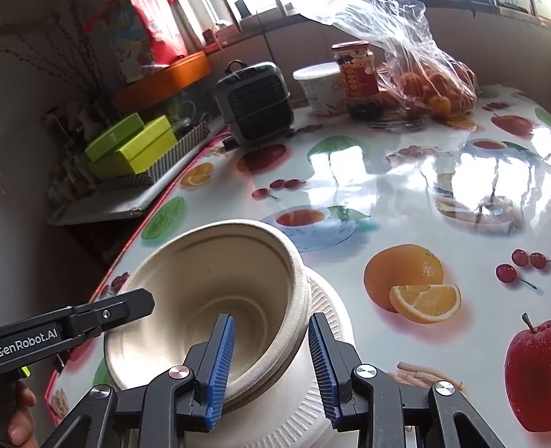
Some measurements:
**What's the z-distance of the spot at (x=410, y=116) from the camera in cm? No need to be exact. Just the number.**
39

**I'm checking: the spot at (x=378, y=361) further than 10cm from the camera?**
Yes.

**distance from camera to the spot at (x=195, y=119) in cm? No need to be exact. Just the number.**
69

